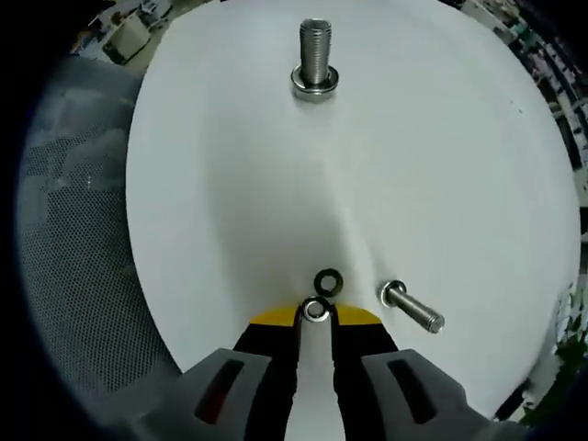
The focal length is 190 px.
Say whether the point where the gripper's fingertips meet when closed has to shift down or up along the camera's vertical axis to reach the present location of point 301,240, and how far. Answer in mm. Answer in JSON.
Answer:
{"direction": "up", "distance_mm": 42}

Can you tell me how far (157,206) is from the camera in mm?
128

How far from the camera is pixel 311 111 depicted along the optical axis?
13.4cm

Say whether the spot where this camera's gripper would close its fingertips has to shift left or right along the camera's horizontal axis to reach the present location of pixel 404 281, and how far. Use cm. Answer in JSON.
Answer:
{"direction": "right", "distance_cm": 5.8}

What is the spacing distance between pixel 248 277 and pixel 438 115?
21.8cm

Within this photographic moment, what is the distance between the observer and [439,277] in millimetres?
125

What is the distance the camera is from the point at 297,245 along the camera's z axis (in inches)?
4.98

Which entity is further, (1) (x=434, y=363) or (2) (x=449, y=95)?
(2) (x=449, y=95)

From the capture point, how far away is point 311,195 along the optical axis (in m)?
0.129

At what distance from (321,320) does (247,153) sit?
12.8 cm

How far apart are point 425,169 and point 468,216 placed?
60 mm

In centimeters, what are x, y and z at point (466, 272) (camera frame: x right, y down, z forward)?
(13.8, 4.6, 12.6)

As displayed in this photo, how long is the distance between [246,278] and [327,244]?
2.37 inches

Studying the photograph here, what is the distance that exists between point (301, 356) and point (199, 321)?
0.277 feet

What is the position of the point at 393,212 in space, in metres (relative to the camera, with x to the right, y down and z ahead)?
(0.060, -0.005, 0.129)

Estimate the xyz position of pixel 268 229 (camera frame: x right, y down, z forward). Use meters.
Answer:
(-0.027, 0.006, 0.127)

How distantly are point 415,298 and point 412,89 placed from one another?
189 mm

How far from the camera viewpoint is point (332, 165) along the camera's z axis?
13.1cm

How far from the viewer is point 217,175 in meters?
0.130

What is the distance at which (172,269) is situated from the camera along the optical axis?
0.408ft

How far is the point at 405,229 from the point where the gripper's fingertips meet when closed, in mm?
76

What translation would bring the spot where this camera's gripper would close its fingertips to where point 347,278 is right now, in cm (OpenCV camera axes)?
(1.5, -1.6, -0.3)

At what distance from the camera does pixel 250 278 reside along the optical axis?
0.409ft
